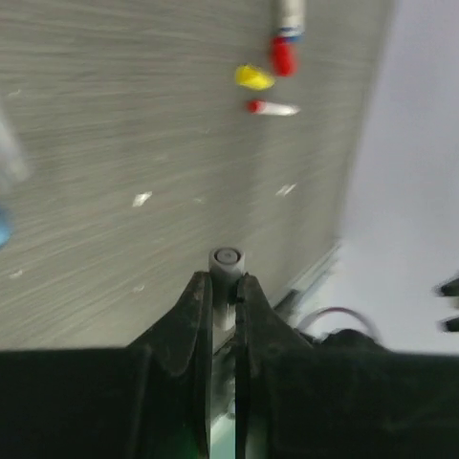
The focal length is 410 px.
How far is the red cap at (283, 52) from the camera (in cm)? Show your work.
True size ~ 3.0 cm
Opposite edges: (283, 37), (283, 76)
Size in pixels = 76 - 37 = 39 px
Distance = focal length * true size / size in pixels = 410 * 3.0 / 39 = 31.5 cm
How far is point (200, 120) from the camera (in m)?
0.262
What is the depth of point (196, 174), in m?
0.281
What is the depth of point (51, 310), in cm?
20.7
